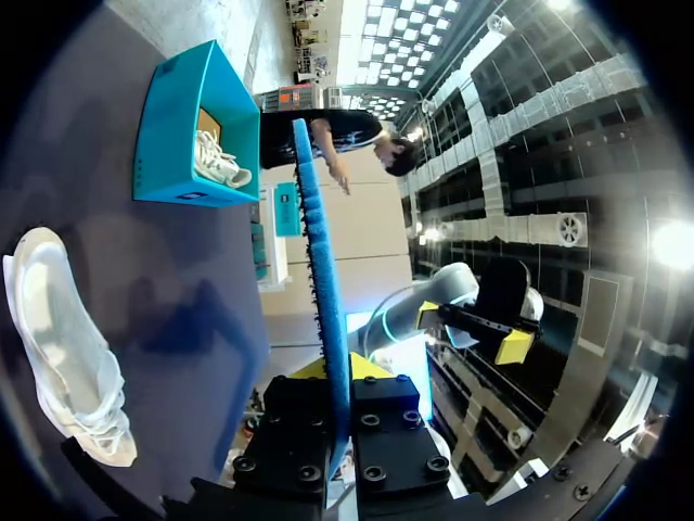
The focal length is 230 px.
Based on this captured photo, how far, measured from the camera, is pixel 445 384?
5585mm

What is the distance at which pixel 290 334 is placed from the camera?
7.100 ft

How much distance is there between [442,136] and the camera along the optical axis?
5438 mm

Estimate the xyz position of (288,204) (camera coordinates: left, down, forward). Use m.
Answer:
(0.415, -0.456, 1.628)

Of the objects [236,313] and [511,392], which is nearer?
[236,313]

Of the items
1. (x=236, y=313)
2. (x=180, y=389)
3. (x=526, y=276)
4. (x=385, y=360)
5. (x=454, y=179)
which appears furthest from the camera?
(x=454, y=179)

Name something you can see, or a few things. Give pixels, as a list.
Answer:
- shoe (65, 346)
- insole (322, 249)

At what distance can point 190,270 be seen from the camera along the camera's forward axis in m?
0.448

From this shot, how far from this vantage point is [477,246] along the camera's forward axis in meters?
5.036

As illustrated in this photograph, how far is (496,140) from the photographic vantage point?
3525 millimetres

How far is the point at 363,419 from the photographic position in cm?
6.6

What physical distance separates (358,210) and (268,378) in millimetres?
2030

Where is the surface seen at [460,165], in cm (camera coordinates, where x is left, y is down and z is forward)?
(-293.8, -255.7, 490.8)

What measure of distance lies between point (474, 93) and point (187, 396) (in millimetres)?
6378

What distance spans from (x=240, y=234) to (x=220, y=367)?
48.1 cm

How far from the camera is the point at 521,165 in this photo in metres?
3.350

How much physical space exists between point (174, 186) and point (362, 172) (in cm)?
227.6

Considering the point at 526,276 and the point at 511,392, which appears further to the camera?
the point at 511,392
